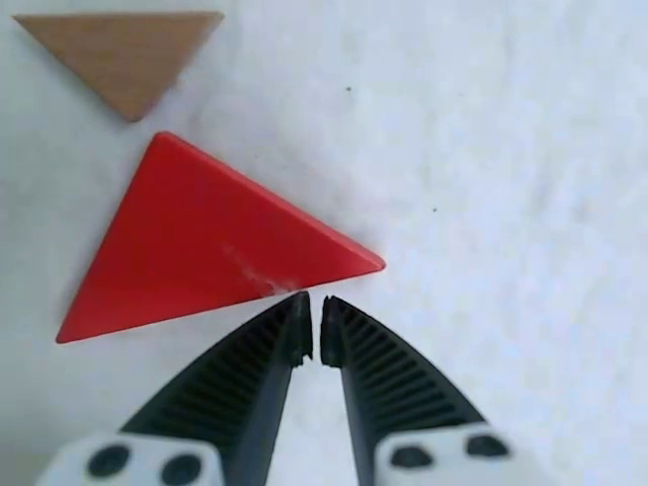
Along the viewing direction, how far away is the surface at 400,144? 0.135 m
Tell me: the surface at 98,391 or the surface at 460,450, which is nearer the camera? the surface at 460,450
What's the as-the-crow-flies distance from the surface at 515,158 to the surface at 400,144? 0.035 m
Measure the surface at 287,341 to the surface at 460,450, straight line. 0.049 m
